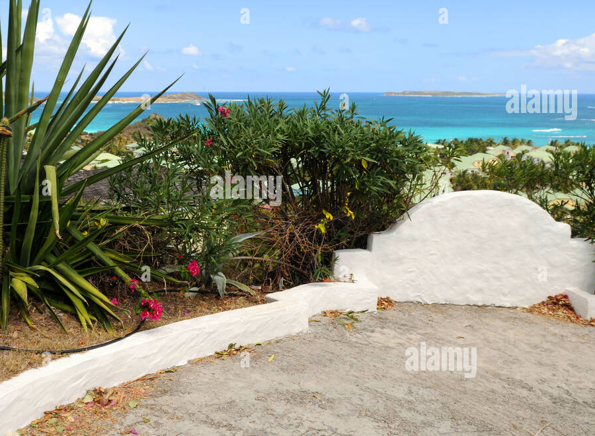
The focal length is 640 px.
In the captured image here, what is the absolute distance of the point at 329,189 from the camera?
22.7 ft

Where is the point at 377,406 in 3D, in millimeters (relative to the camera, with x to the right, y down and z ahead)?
(545, 1289, 4446)

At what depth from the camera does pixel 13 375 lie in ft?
12.7

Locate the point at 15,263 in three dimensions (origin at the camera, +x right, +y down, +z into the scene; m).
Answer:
(-2.11, 0.34, 4.66)

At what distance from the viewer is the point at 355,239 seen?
23.4 ft

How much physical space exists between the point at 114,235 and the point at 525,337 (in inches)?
157

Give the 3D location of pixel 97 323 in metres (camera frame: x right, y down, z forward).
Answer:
(-1.58, 0.83, 4.97)

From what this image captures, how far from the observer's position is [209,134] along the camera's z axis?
253 inches

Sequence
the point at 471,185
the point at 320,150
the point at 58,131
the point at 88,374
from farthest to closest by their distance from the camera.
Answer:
the point at 471,185 → the point at 320,150 → the point at 58,131 → the point at 88,374

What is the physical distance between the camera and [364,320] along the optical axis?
6387 mm

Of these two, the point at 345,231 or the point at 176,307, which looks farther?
the point at 345,231

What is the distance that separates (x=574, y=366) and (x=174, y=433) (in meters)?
3.58

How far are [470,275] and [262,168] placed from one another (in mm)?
2641

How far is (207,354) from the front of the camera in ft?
16.9

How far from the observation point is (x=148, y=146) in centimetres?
603

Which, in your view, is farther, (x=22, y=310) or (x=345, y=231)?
(x=345, y=231)

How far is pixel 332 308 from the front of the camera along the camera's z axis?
654 cm

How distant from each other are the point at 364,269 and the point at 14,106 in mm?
3898

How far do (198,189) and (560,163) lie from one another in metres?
4.10

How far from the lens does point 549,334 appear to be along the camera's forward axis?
21.2ft

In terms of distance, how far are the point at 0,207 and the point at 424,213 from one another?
435cm

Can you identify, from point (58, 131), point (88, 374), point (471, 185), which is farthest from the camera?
point (471, 185)

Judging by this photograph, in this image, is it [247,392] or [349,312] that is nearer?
[247,392]
